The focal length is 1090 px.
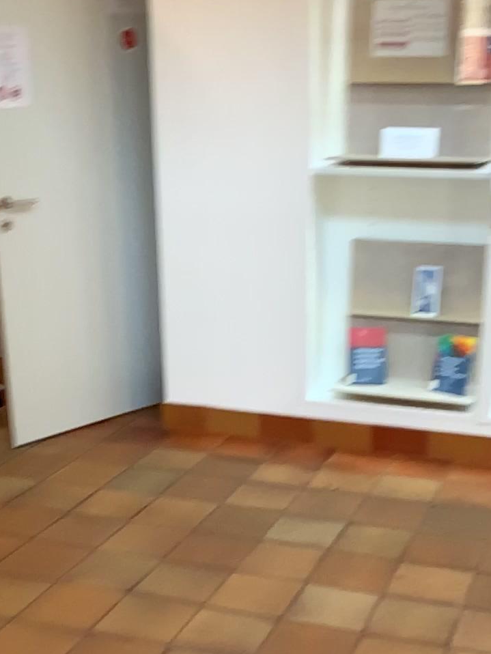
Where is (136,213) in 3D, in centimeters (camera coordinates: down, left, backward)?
(-50, 48, -492)

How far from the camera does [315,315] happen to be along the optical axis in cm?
485

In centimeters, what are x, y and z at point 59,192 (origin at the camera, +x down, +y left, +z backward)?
(-55, 76, -458)

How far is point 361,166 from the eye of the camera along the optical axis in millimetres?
4465

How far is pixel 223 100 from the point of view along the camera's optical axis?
4.47 m

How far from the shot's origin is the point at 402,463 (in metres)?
4.25

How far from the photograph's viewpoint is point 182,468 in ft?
13.9

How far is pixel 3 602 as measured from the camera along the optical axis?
3.21 metres

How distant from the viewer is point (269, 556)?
11.5 feet

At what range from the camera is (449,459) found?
4275mm

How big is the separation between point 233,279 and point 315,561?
1533 mm

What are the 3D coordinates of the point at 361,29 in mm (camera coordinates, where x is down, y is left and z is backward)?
(-1213, -477, -4586)

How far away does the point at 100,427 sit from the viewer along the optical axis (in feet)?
15.5
